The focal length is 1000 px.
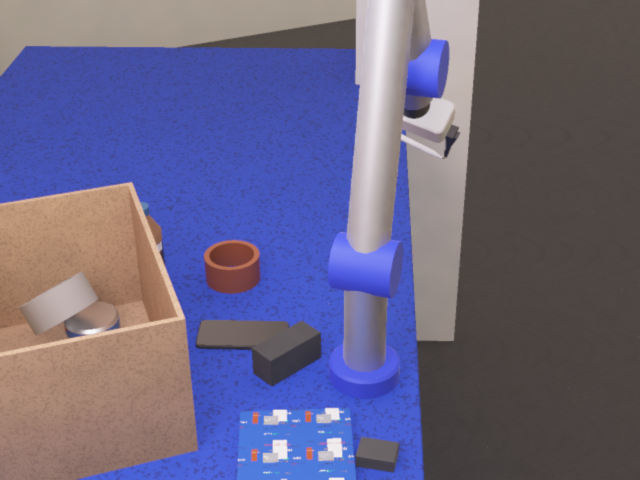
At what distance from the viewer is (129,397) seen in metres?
1.278

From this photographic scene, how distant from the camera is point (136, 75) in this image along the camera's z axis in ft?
8.182

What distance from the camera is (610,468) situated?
7.876 ft

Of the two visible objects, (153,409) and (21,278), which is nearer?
(153,409)

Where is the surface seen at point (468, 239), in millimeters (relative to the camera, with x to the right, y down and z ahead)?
(488, -2, 3295)

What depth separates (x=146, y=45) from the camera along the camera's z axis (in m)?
4.751

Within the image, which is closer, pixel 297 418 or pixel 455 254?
pixel 297 418

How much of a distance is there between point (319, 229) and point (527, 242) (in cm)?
157.7

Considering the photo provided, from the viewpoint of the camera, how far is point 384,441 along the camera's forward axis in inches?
52.83

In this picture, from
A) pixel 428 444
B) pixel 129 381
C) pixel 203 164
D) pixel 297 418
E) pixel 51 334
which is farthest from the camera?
pixel 428 444

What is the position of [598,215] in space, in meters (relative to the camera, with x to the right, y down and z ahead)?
(0.950, -0.084, 3.420)

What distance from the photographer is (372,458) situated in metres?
1.316

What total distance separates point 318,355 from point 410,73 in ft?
1.494

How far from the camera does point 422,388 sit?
265.8 cm

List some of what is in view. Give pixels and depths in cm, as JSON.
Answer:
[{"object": "block", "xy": [377, 454], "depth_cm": 132.1}]

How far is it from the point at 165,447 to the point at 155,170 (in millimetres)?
844

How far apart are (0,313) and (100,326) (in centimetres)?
17.3

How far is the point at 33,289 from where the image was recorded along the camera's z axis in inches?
62.22
